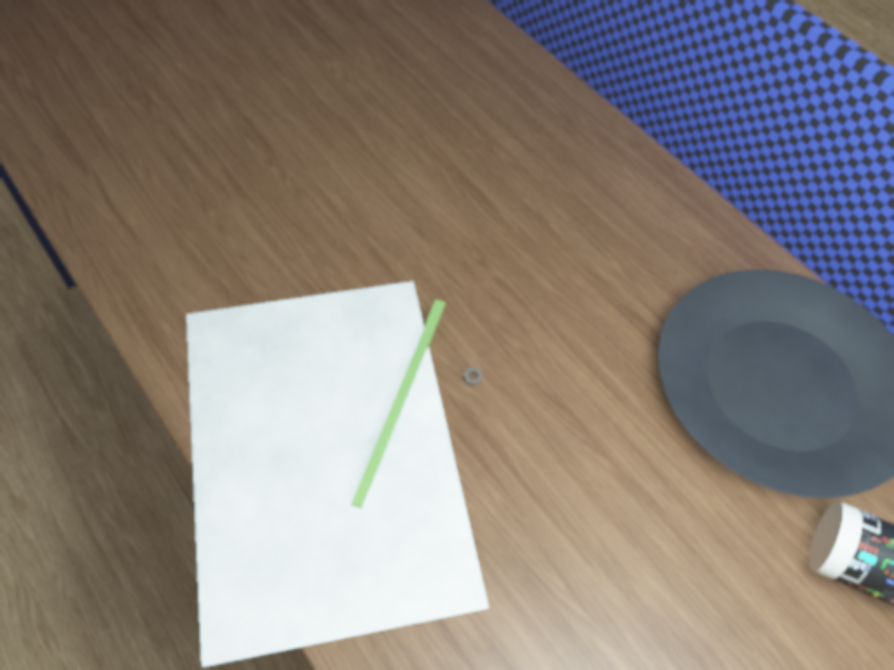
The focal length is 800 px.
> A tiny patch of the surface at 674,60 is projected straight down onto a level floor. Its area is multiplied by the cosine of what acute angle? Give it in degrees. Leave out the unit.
90
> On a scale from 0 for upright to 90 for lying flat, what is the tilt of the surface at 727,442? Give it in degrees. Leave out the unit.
70
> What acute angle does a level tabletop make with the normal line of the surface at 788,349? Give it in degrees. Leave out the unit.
90
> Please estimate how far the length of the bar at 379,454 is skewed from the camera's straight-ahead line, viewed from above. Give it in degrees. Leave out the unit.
15
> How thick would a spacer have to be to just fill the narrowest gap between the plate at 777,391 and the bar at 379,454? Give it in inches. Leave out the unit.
8.8
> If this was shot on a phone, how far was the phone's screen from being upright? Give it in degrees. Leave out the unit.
57
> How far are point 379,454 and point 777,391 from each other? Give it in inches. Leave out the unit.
15.9
